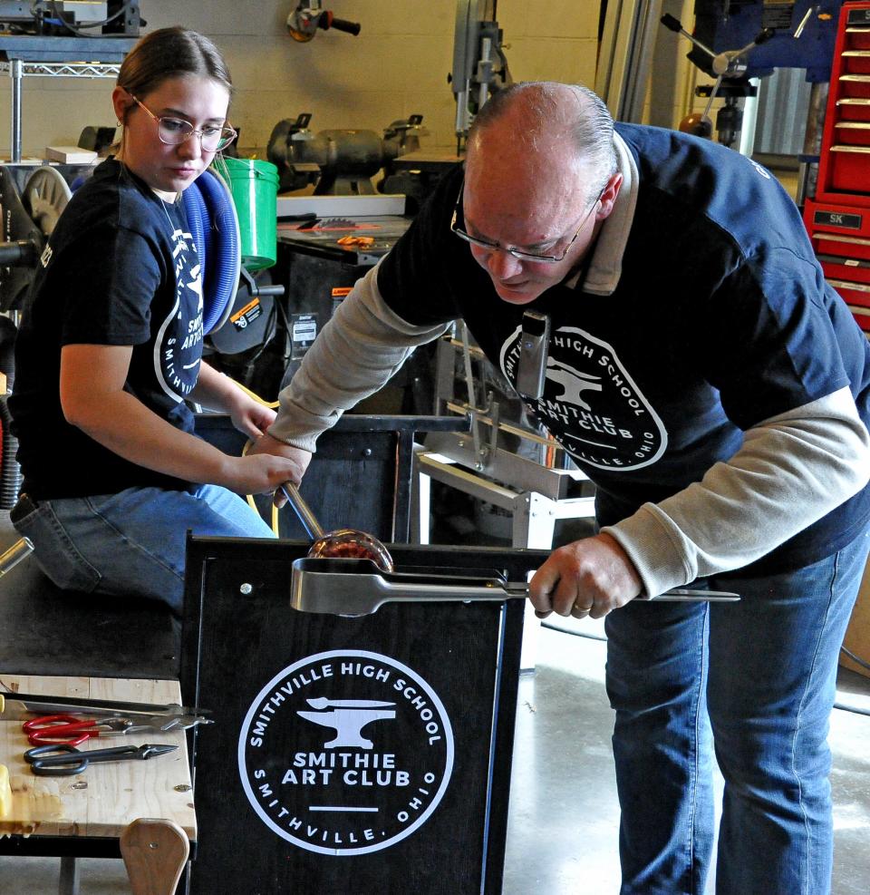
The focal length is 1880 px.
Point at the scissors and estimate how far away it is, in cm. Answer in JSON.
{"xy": [82, 759], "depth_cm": 223.9}
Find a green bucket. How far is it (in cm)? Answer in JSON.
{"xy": [254, 208], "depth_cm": 453.1}
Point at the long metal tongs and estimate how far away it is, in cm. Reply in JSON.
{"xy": [417, 587], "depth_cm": 221.5}
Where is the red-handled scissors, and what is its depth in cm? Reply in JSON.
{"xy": [69, 729], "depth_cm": 230.8}
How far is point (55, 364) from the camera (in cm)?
284.0
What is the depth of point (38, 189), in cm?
422.2
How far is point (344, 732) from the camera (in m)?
2.507
